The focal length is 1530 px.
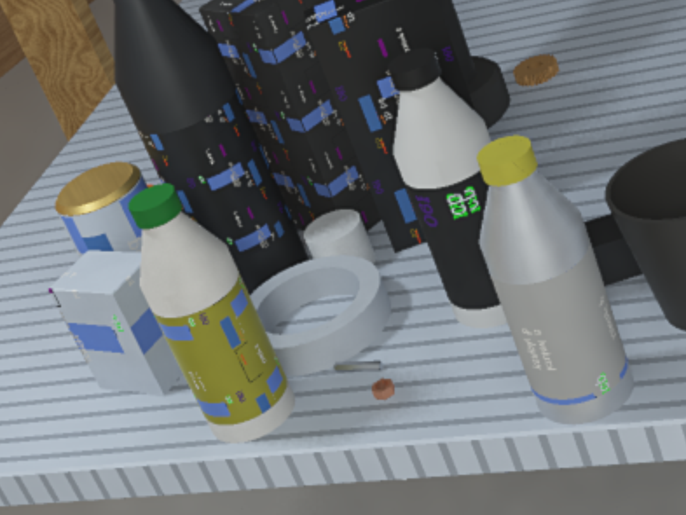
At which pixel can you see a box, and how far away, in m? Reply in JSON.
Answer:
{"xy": [116, 323], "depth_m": 1.032}

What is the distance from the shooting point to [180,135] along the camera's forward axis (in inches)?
41.14

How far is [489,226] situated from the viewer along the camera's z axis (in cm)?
83.2

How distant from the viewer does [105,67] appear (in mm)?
2788

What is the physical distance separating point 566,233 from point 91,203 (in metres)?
0.38

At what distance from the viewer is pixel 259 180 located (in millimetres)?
1083

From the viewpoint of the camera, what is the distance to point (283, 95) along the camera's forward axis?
1.08 meters

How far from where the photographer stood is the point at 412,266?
3.563 feet

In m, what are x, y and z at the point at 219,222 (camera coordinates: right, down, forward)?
(-0.088, -0.025, 1.080)

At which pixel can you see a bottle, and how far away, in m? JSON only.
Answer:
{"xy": [208, 320], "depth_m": 0.931}

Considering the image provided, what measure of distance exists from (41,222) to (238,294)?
18.79 inches

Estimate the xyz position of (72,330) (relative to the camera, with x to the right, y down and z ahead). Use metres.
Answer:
(-0.189, 0.051, 1.067)

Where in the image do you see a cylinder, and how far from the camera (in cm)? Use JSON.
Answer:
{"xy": [339, 236], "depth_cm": 108.4}

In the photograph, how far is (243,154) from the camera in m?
1.07

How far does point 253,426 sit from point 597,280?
0.25 meters

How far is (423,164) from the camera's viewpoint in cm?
93.1
